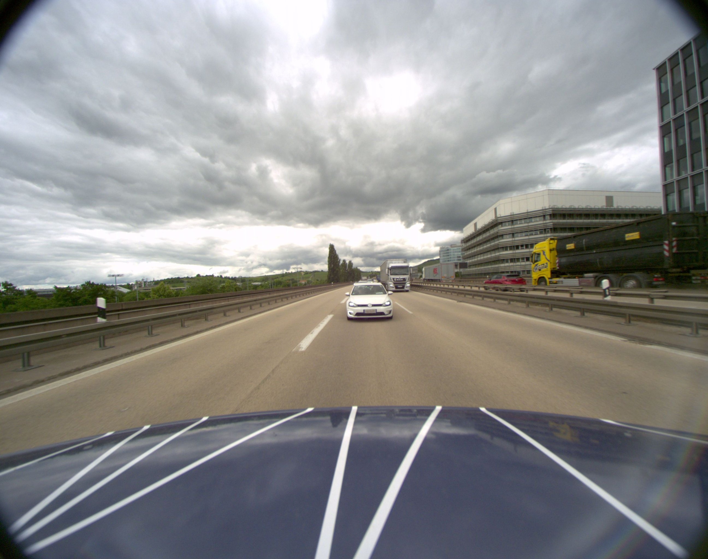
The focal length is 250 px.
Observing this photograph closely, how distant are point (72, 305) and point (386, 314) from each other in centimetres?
6361

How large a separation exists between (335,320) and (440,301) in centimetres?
930

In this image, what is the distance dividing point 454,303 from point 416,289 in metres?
18.6

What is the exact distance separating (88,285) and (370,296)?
66818 mm

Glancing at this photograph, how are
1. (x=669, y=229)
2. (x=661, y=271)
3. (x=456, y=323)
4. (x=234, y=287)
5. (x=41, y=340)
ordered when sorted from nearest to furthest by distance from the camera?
1. (x=41, y=340)
2. (x=456, y=323)
3. (x=669, y=229)
4. (x=661, y=271)
5. (x=234, y=287)

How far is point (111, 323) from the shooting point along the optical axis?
7.05m

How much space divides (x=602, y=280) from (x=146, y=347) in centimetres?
2258

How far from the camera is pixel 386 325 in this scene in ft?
30.0

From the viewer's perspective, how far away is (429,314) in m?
11.5

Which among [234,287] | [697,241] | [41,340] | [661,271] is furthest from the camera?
[234,287]

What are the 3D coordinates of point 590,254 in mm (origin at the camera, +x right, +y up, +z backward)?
(14260, 1696, -15061)

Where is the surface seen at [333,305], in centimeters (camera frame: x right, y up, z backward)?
(-144, -156, -1677)

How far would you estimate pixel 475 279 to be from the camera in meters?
48.2

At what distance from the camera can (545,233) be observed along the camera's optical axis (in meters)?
78.7

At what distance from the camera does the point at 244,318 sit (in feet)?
37.2

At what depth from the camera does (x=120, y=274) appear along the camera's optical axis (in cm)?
7321

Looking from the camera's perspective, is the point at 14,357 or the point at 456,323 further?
the point at 456,323

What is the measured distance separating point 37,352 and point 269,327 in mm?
5460

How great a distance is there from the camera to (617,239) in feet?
43.9

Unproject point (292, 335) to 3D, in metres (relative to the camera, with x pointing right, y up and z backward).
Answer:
(-1.96, -1.68, -7.81)

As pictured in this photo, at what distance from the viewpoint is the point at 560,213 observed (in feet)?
257

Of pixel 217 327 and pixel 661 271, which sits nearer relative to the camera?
pixel 217 327

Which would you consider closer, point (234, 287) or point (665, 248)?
point (665, 248)
